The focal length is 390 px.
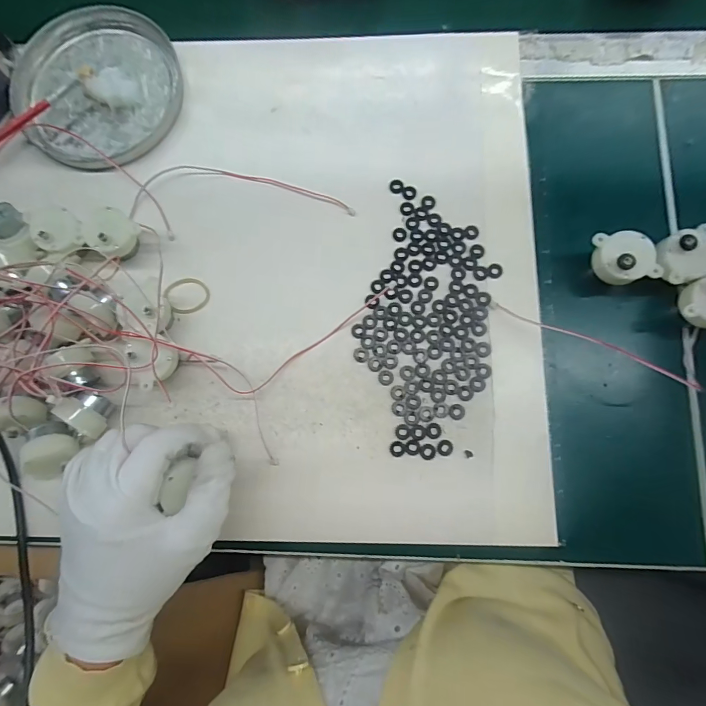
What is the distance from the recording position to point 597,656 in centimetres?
31.9

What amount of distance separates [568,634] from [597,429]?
7.06 inches

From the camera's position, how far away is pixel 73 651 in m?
0.195

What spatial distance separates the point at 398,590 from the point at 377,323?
0.639ft

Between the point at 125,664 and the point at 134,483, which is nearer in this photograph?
the point at 134,483

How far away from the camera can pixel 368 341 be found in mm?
278

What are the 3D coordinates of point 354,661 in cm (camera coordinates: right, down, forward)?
(0.0, 18.1, 21.8)

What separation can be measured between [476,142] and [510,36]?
9.2cm

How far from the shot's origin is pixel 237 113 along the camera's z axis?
309mm

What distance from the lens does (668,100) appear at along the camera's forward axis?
323 millimetres

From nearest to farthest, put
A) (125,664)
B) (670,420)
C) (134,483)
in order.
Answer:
(134,483)
(125,664)
(670,420)

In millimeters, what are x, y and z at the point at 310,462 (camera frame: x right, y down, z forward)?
(-30, 75, 257)

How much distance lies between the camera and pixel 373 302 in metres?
0.283

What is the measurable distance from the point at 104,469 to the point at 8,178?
0.236m

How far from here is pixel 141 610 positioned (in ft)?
0.663

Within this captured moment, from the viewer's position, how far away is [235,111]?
12.17 inches

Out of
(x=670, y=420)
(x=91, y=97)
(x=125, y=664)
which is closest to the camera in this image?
(x=125, y=664)

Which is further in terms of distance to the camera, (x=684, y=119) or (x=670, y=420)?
(x=684, y=119)

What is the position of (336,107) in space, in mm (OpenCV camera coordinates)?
(-15, -188, 315)

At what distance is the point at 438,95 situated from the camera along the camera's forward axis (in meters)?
0.319

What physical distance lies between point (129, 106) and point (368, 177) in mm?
195

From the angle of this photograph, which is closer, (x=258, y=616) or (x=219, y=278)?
(x=219, y=278)

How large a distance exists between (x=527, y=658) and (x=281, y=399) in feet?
0.653
